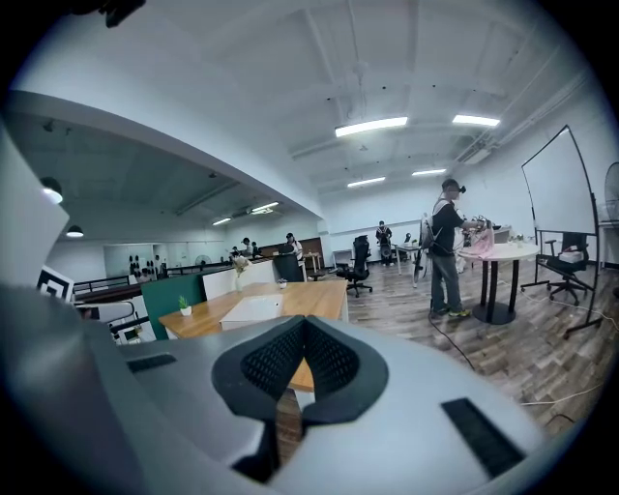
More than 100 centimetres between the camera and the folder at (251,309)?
no

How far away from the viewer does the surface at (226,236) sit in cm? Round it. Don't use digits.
six hundred twenty-four centimetres

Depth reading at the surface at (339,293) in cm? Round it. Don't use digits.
ninety centimetres

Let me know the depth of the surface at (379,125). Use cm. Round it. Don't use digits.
one hundred seventy-seven centimetres

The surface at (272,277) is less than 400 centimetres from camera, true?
yes

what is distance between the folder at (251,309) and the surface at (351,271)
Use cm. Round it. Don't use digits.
two hundred fifty-one centimetres

